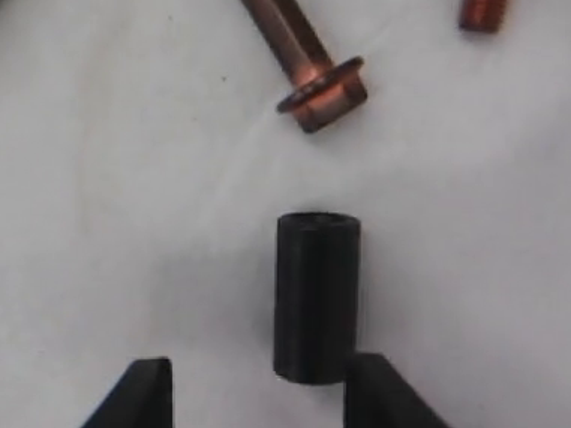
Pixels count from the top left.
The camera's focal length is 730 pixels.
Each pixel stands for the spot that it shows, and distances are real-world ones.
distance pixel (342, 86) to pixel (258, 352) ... 6.4cm.
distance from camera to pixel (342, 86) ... 14.7cm.
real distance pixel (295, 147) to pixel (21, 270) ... 6.7cm.
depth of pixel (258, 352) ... 17.0cm.
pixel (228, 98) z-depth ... 16.0cm.
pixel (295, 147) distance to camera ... 16.3cm.
